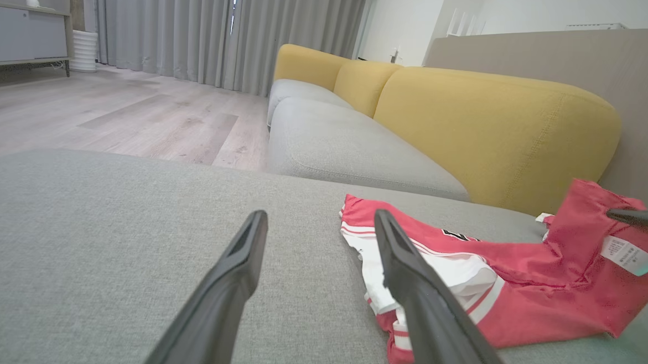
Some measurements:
* **distance from camera to the garment at column 462, row 273:** 9.5 inches
* **the surface at column 431, row 286/the surface at column 383, row 159 farther from lens:** The surface at column 383, row 159
* **estimated 3D distance, the surface at column 431, row 286 to the garment at column 462, row 273:** 8.1 inches
* **the surface at column 58, row 22 distance to camera:** 77.9 inches
